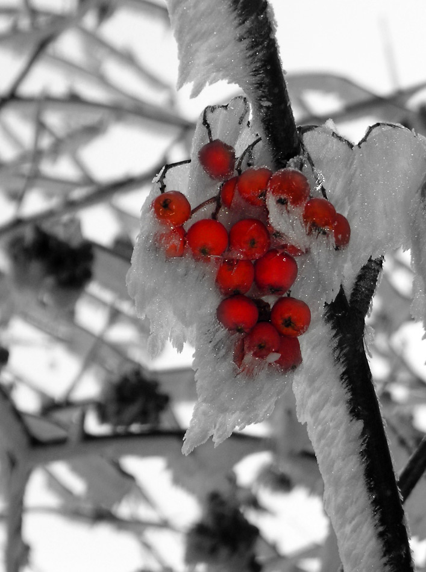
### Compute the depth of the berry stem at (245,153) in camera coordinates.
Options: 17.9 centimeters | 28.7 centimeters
17.9 centimeters

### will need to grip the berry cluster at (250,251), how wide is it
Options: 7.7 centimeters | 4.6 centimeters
4.6 centimeters

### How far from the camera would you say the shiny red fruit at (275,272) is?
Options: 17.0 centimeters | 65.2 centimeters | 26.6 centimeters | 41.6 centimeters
17.0 centimeters

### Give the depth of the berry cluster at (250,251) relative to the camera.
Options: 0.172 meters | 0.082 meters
0.172 meters

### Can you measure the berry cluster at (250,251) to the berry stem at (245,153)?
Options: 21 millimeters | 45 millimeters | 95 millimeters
21 millimeters

